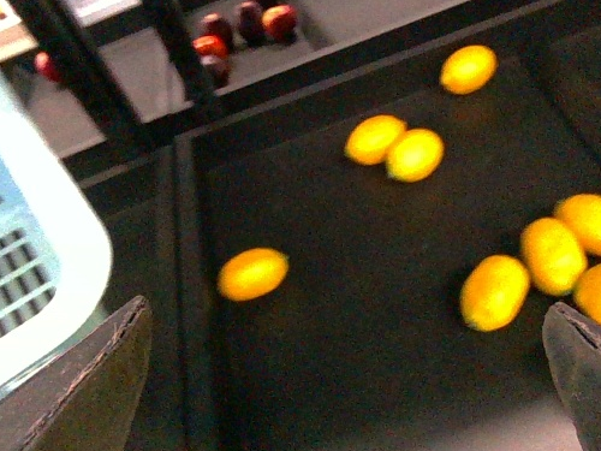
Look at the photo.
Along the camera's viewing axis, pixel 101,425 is 81 millimetres out.
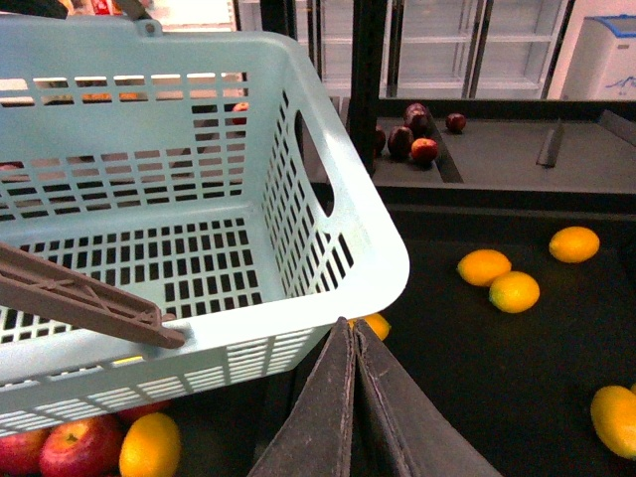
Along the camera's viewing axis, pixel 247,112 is 374 millimetres out.
